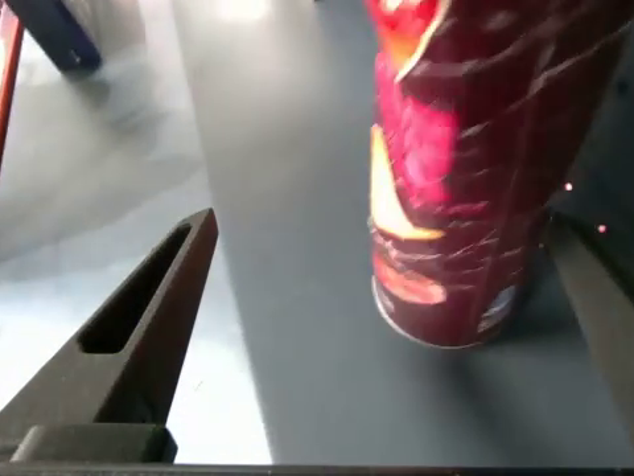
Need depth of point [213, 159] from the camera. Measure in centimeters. 30.5 centimeters
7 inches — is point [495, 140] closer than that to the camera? yep
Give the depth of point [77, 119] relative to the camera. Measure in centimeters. 35.2 centimeters
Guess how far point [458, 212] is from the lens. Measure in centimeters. 11.2 centimeters
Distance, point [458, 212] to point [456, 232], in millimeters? 9 millimeters
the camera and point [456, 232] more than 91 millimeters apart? yep
